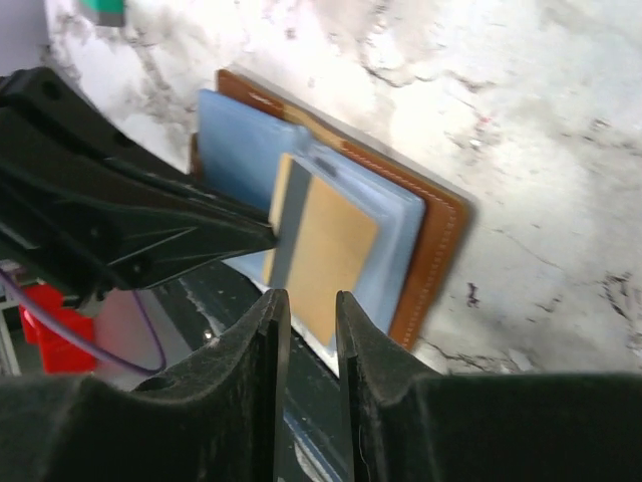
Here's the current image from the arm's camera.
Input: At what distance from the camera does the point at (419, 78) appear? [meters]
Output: 0.150 m
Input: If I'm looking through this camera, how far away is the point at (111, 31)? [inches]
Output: 14.2 in
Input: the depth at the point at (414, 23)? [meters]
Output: 0.147 m
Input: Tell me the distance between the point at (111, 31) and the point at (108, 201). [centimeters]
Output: 25.4 cm
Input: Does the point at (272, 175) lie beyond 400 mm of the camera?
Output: no
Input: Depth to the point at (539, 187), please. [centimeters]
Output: 12.8 cm
